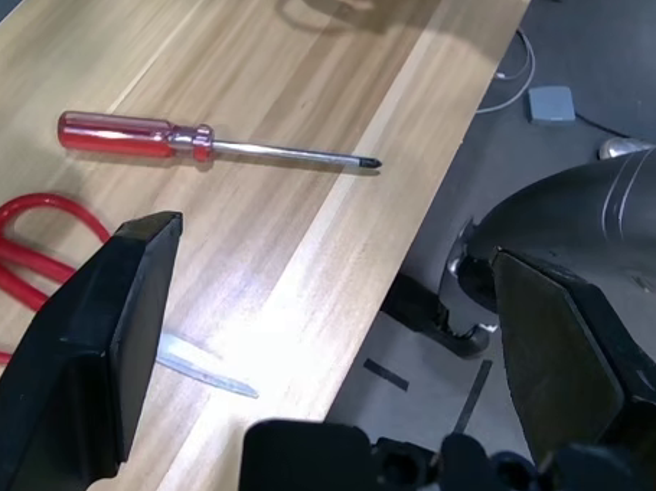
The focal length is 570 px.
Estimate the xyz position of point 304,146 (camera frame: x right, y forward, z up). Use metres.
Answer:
(-0.014, 0.328, 0.057)

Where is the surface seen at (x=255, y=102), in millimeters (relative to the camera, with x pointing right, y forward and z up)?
(-44, 339, 86)

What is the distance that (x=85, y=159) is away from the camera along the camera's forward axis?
0.327m

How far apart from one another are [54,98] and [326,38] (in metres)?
0.173

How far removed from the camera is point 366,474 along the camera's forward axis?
6.4 centimetres

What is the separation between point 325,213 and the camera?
312 millimetres

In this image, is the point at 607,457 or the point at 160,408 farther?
the point at 160,408

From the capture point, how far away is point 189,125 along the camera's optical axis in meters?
0.334

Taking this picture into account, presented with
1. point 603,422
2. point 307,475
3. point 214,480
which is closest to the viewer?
point 307,475

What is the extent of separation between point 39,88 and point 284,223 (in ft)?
0.592

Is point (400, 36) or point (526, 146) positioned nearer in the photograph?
point (400, 36)

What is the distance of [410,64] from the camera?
0.346 m

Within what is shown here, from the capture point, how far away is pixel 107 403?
8.1 centimetres

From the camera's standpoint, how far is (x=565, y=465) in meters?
0.068

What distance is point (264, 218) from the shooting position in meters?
0.312

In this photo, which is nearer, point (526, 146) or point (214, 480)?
point (214, 480)

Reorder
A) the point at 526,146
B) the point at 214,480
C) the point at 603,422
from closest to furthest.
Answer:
1. the point at 603,422
2. the point at 214,480
3. the point at 526,146

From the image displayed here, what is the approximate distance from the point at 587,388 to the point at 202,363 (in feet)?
0.724

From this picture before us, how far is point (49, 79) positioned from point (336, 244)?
209mm

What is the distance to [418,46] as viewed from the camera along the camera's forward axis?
35.0 centimetres

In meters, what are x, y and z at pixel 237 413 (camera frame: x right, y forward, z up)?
(-0.044, 0.275, -0.081)

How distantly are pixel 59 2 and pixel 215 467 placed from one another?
29.5cm

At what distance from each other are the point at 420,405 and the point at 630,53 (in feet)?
2.378
